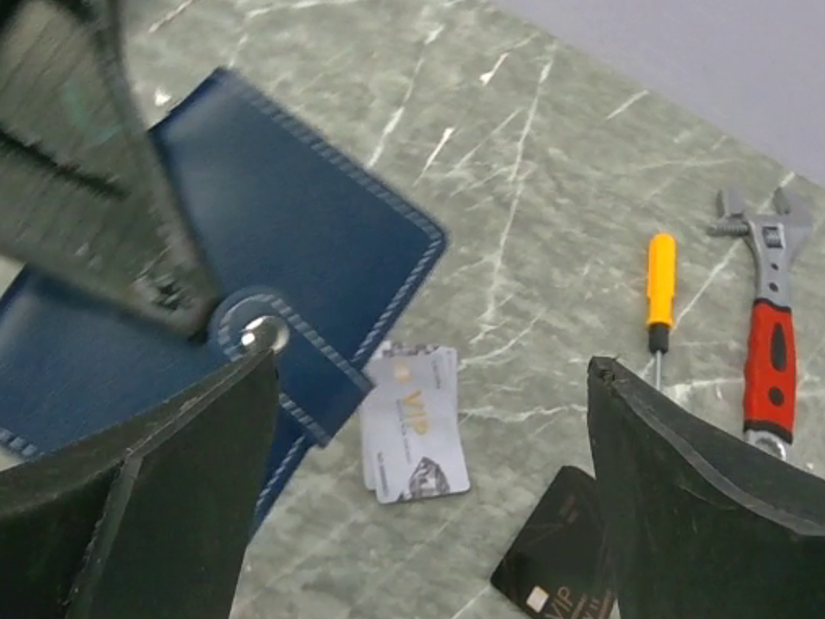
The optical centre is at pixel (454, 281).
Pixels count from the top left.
so where's the wallet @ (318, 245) relative to the camera? x, y, z please, in meters, axes x right, y down, z forward.
(-0.035, -0.009, 0.183)
